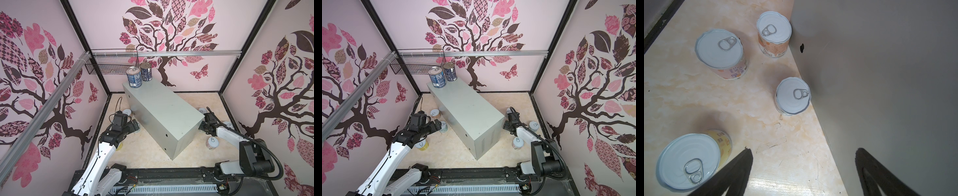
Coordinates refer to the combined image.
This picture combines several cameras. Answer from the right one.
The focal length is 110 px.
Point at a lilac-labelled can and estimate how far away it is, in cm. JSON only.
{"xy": [719, 50], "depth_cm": 20.0}
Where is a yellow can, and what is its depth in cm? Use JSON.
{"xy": [688, 163], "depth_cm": 16.0}
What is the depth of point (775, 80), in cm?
28.1
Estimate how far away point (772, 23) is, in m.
0.24
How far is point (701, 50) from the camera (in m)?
0.19
